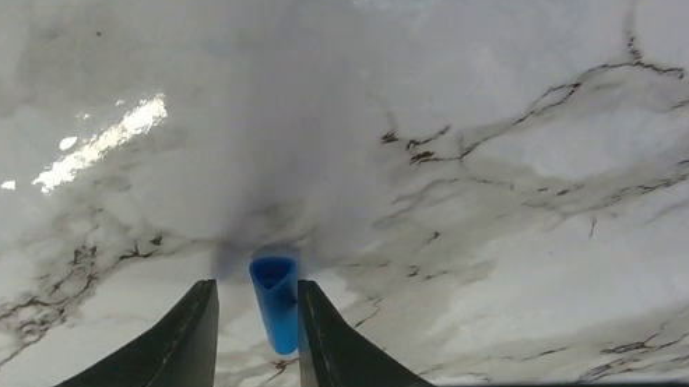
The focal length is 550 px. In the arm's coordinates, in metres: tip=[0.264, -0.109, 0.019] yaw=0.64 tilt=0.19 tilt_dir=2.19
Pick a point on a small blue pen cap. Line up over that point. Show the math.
Small blue pen cap: at (273, 273)
Where the gripper would land: (256, 293)
Error right in the picture ~ 0.005 m
Error up in the picture ~ 0.005 m
Picture right, in the arm's axes = (cos(yaw), sin(yaw)) = (cos(0.64), sin(0.64)) = (0.802, 0.597)
Picture up, in the arm's axes = (-sin(yaw), cos(yaw)) = (-0.597, 0.802)
Move = error right * picture right + error up * picture up = 0.005 * (0.802, 0.597) + 0.005 * (-0.597, 0.802) = (0.001, 0.007) m
Goal = tip + move = (0.264, -0.109) + (0.001, 0.007) = (0.265, -0.102) m
Distance to move = sqrt(0.001**2 + 0.007**2) = 0.007 m
Lined up already (within 0.02 m)? 0.007 < 0.02, so yes
